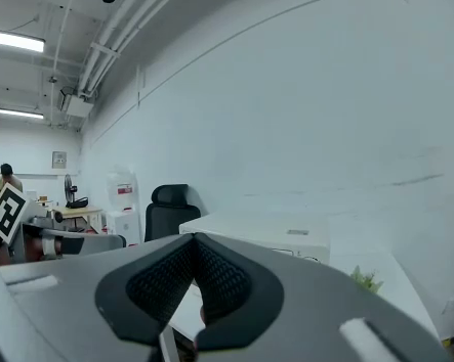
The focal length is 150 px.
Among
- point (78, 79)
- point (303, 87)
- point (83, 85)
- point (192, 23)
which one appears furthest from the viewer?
point (78, 79)

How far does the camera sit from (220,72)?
2.997 ft

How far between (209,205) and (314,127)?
768mm

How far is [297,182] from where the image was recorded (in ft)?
2.471

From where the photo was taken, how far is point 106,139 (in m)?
2.123

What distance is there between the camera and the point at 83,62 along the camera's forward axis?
139.1 centimetres

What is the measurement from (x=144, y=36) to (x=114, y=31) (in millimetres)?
685

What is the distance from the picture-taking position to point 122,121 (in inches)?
68.29

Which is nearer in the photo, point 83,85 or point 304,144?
point 304,144

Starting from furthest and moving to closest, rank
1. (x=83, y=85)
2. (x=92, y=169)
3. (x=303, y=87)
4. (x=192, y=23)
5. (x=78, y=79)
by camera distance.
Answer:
(x=92, y=169) → (x=78, y=79) → (x=83, y=85) → (x=192, y=23) → (x=303, y=87)

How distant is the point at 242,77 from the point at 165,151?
855mm

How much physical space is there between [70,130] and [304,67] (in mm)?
6300

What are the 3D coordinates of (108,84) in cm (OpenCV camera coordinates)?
(-237.4, -194.4, 215.9)

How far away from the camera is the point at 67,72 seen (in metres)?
1.503

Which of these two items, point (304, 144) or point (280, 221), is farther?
point (304, 144)

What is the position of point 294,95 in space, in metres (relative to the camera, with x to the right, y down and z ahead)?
(0.366, -0.427, 0.712)

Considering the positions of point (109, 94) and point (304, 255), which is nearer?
point (304, 255)

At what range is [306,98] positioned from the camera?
684 mm

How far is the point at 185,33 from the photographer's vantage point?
105.9cm

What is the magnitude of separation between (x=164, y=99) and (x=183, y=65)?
36.6 cm

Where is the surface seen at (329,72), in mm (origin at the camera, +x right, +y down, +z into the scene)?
(536, -506, 604)

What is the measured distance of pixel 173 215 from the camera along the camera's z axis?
1075 millimetres

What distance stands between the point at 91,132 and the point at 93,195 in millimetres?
1586
